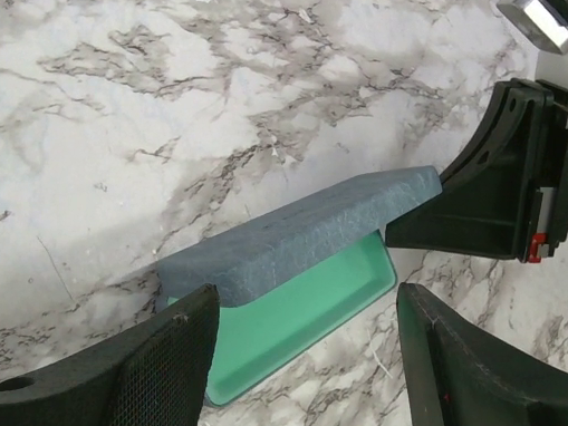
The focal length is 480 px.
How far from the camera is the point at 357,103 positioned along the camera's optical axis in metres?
0.38

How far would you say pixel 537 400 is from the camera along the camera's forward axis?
54 millimetres

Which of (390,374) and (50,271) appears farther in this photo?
(390,374)

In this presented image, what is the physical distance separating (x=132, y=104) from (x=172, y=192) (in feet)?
0.17

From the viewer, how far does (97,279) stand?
0.794 feet

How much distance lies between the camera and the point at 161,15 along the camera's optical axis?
29.7 centimetres

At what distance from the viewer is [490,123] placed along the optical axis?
28.8 centimetres

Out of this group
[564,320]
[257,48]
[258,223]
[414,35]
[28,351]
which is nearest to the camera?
[28,351]

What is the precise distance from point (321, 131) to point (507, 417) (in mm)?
303

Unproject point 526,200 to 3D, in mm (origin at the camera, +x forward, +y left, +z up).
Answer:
(272, -142, 8)

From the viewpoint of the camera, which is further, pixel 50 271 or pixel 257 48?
pixel 257 48

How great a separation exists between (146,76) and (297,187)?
0.11m

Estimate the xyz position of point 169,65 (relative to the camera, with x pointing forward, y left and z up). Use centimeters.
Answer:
(29.2, 6.6, 8.6)

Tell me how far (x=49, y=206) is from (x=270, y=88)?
160 millimetres

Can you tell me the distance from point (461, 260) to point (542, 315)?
144 mm

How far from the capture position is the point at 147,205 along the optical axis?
265mm

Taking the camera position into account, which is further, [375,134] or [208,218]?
[375,134]

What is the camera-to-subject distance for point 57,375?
0.269 ft

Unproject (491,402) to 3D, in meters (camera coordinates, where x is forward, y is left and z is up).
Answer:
(0.067, -0.030, -0.028)

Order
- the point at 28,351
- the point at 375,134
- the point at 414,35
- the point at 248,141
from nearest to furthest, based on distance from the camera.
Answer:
the point at 28,351 → the point at 248,141 → the point at 375,134 → the point at 414,35

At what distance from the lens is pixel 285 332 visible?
29.4 centimetres

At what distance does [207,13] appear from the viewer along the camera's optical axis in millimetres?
316

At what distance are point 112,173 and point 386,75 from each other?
25.0cm
